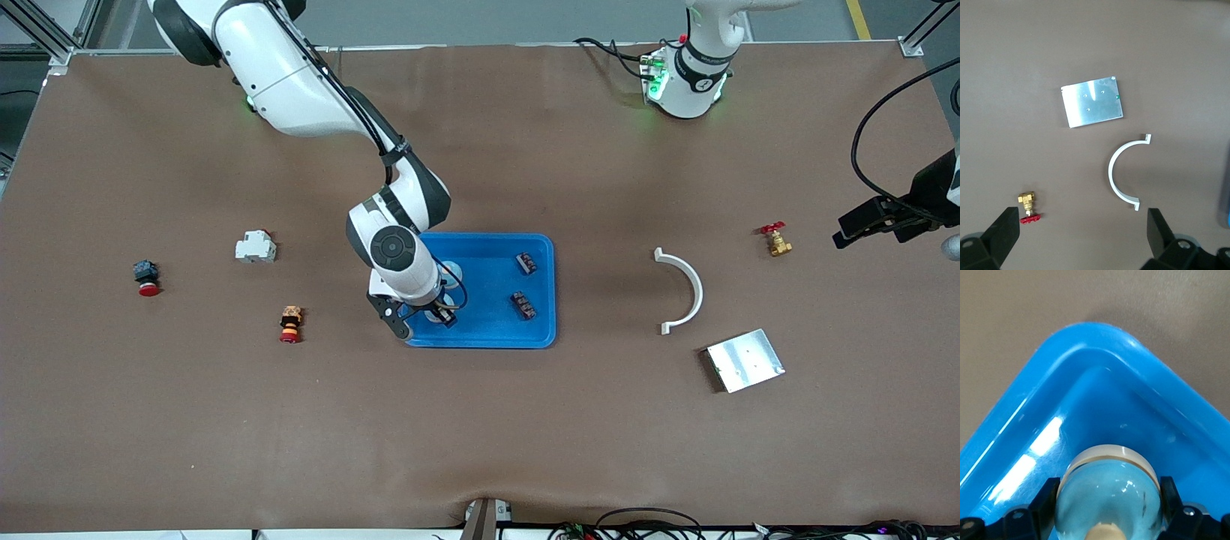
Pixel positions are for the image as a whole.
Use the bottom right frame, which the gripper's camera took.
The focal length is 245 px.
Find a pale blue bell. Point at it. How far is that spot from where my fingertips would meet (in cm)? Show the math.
Where the fingertips would meet: pixel (1109, 486), depth: about 16.4 cm
Pale blue bell: pixel (1108, 488), depth: about 11.6 cm
Ahead = object depth - fingertip depth = 11.6 - 16.4 = -4.8 cm
Right of the fingertips: about 0.3 cm
Down from the fingertips: about -1.7 cm
Total distance = sqrt(ahead^2 + right^2 + down^2) = sqrt((-4.8)^2 + 0.3^2 + (-1.7)^2) = 5.1 cm
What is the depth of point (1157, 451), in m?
0.166
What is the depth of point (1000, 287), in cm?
15.6
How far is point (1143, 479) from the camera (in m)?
0.124
